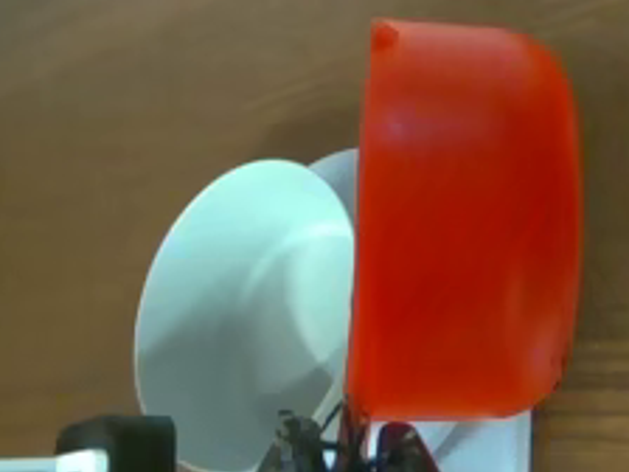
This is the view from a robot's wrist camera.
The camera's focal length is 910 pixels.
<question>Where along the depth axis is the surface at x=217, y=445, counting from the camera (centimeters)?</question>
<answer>36.3 cm or so.</answer>
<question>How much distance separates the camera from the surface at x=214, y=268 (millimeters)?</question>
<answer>406 mm.</answer>
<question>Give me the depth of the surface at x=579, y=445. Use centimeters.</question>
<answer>I'd say 34.0 cm.</answer>
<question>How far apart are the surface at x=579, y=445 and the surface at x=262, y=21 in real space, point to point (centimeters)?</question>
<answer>That's roughly 31.3 cm.</answer>
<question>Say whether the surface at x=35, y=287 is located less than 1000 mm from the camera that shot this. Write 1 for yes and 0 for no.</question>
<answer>1</answer>
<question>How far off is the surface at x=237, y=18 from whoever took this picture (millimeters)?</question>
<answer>The surface at x=237, y=18 sits about 557 mm away.</answer>
